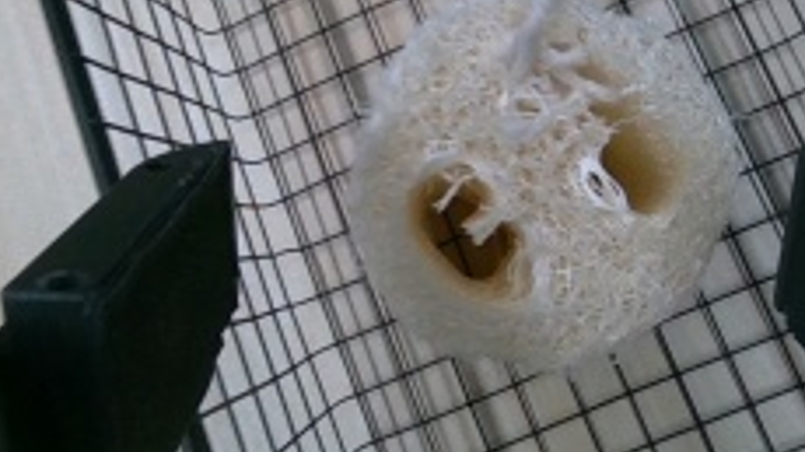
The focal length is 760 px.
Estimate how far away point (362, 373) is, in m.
0.197
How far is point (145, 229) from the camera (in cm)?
7.5
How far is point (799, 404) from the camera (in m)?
0.183
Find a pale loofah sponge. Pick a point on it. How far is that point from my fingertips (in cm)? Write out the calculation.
Where the fingertips would meet: pixel (492, 173), depth ~ 11.2 cm
Pale loofah sponge: pixel (544, 173), depth ~ 12.0 cm
Ahead = object depth - fingertip depth = 12.0 - 11.2 = 0.8 cm
Right of the fingertips ~ 0.9 cm
Down from the fingertips ~ 0.0 cm
Distance = sqrt(ahead**2 + right**2 + down**2) = sqrt(0.8**2 + 0.9**2 + 0.0**2) = 1.2 cm
